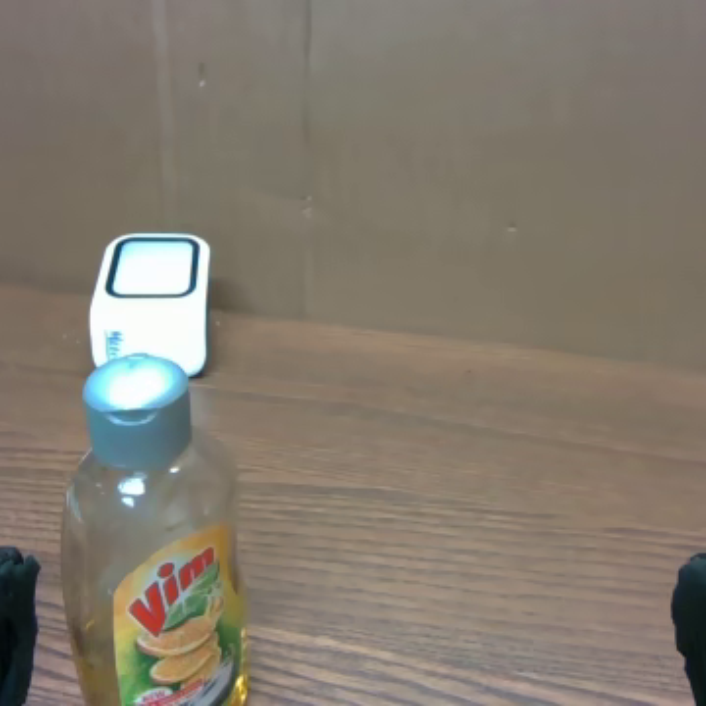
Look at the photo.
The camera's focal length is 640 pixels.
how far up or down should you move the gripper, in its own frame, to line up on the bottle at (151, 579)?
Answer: 8.1 centimeters down
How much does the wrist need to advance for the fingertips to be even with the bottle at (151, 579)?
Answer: 8.3 centimeters
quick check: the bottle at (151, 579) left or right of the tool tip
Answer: left
